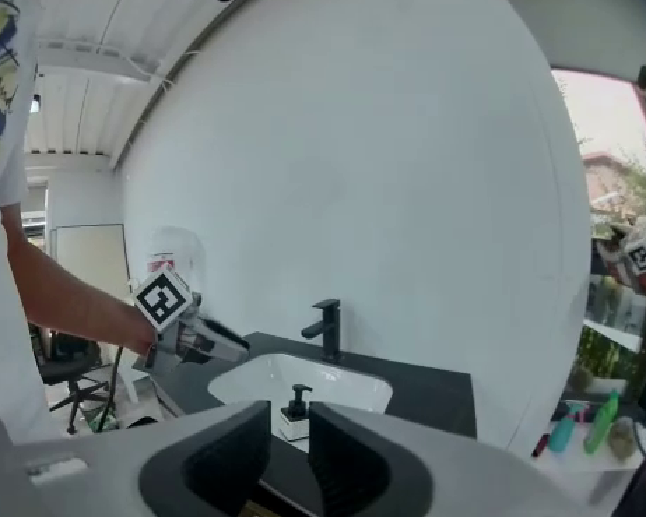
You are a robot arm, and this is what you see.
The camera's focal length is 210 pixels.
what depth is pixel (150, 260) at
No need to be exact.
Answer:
approx. 88 cm
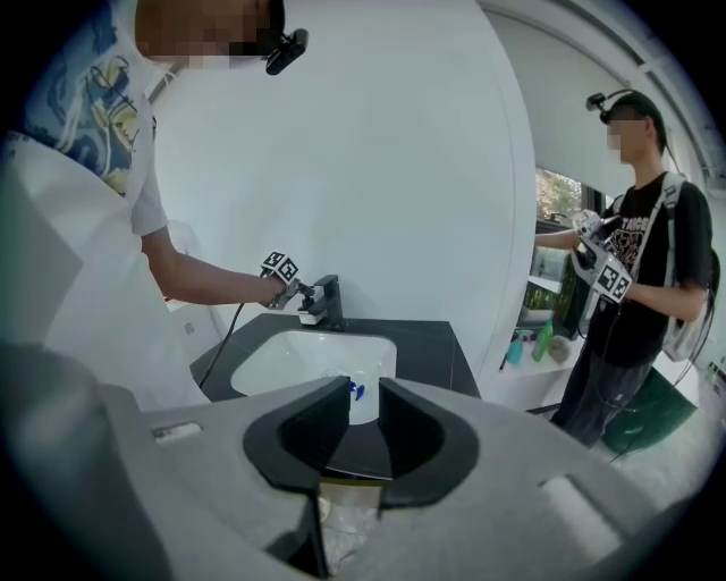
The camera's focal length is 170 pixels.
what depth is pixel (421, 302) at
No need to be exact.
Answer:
approx. 57 cm
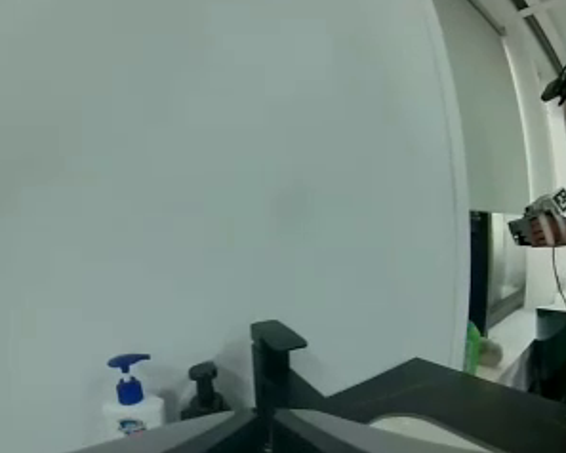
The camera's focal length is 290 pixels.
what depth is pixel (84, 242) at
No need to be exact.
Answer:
approx. 28 cm
